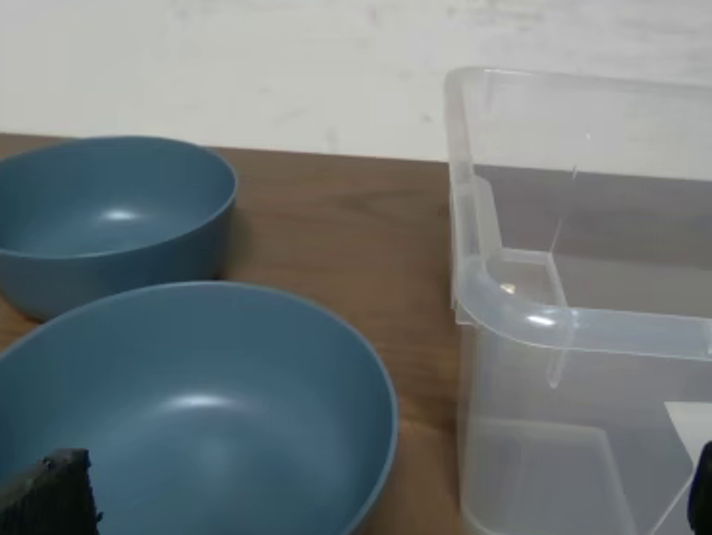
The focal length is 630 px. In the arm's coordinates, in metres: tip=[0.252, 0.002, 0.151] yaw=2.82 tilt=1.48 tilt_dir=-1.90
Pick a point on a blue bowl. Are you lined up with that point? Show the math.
Blue bowl: pixel (91, 219)
Spot straight below the gripper: below the picture
Offset right in the picture ≈ -0.203 m
Offset up in the picture ≈ 0.343 m
Picture right, in the arm's axes = (cos(yaw), sin(yaw)) = (cos(2.82), sin(2.82)) = (-0.949, 0.316)
Picture up, in the arm's axes = (-sin(yaw), cos(yaw)) = (-0.316, -0.949)
Move = offset right * picture right + offset up * picture up = -0.203 * (-0.949, 0.316) + 0.343 * (-0.316, -0.949) = (0.084, -0.390) m
Goal = tip + move = (0.252, 0.002) + (0.084, -0.390) = (0.336, -0.388) m
Distance to move = sqrt(0.084^2 + (-0.390)^2) = 0.399 m
Lined up (within 0.02 m)? 0.399 >= 0.02, so no
